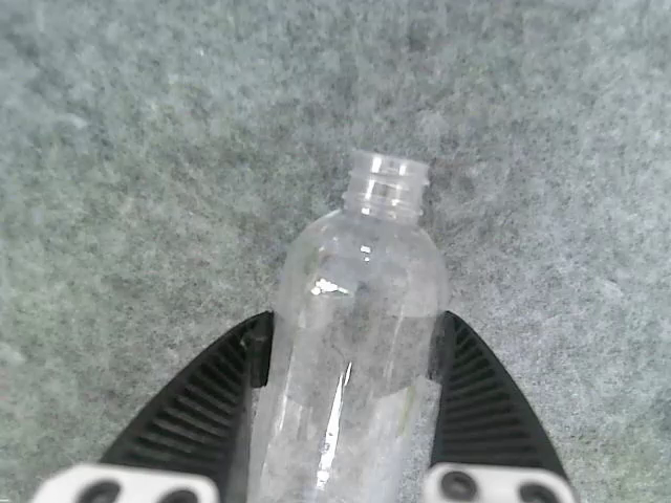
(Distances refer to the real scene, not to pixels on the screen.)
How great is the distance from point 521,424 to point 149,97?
11.5cm

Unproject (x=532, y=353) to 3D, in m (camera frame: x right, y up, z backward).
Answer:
(0.066, -0.035, -0.159)

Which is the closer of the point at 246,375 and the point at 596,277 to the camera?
the point at 246,375

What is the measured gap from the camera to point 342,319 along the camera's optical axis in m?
0.133

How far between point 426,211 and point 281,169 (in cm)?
4.4

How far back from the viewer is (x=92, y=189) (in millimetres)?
127

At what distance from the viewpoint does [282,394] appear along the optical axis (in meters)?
0.137

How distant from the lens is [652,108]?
5.65 inches

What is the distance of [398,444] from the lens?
5.67 inches

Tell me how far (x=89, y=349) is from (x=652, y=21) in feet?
0.617

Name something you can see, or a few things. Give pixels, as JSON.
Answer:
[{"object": "open-necked clear bottle", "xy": [363, 279]}]

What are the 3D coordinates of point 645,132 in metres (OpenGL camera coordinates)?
(0.095, 0.036, -0.145)

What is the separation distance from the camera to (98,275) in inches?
5.21

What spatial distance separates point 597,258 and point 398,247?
70mm

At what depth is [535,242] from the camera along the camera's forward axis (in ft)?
0.489

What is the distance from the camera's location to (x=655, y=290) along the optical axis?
0.523 feet
